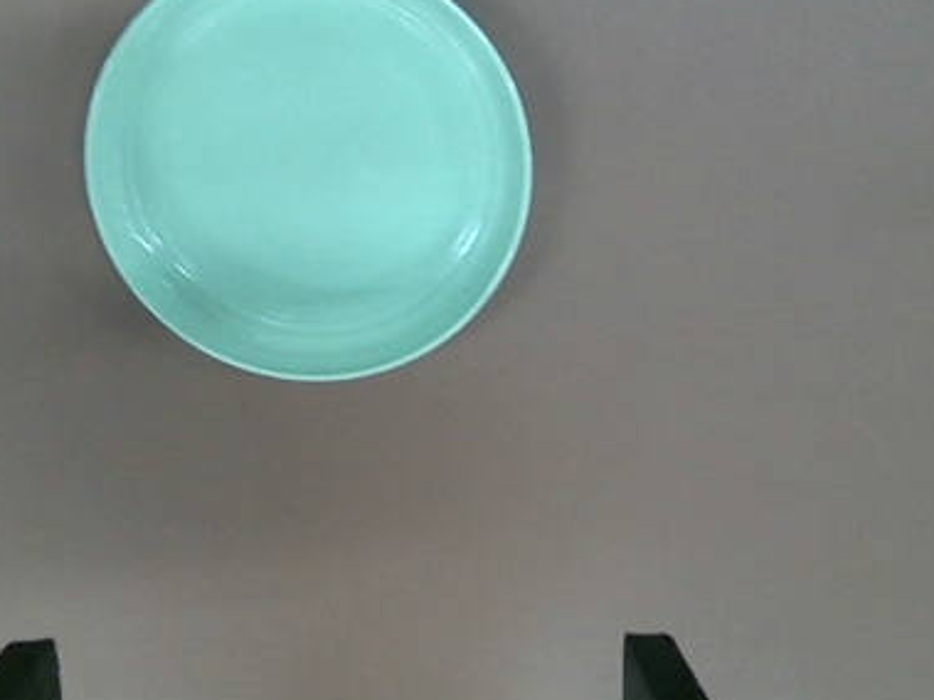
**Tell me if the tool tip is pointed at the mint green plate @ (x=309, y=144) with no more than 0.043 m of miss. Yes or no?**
No

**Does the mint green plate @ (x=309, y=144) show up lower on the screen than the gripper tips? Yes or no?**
No

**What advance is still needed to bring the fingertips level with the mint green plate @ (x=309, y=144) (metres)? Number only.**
0.292

